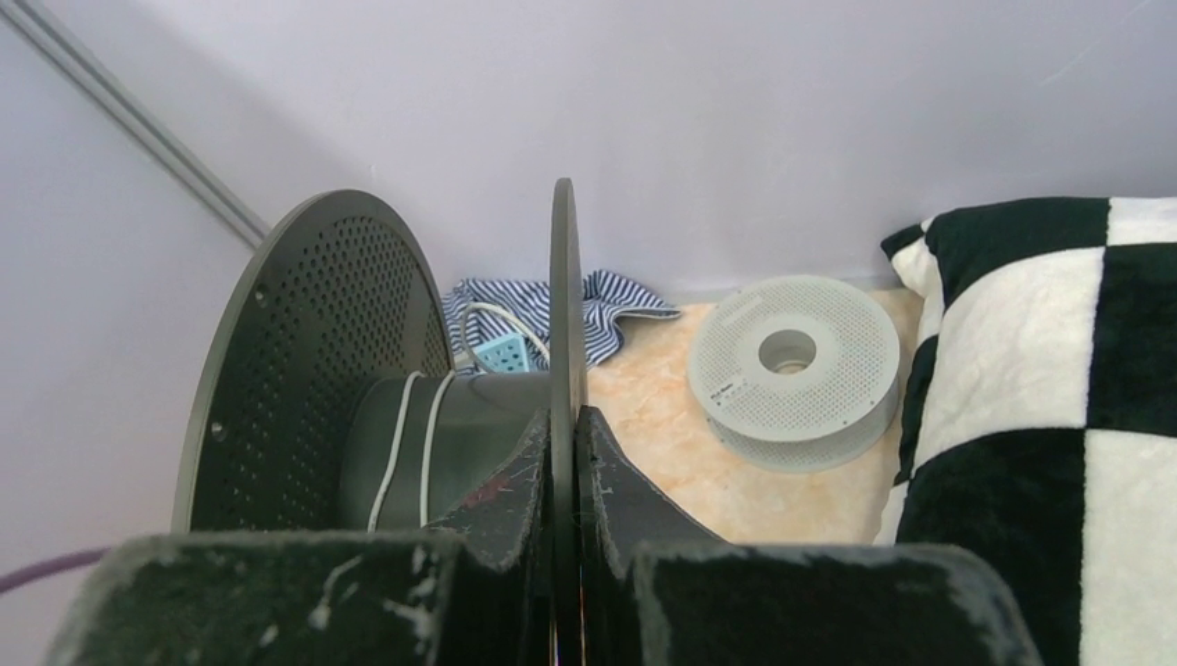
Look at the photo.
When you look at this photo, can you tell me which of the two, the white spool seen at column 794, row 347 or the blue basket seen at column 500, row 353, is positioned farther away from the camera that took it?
blue basket
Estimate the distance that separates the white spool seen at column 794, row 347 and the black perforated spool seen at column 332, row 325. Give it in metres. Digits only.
0.531
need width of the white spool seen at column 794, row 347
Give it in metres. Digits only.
0.191
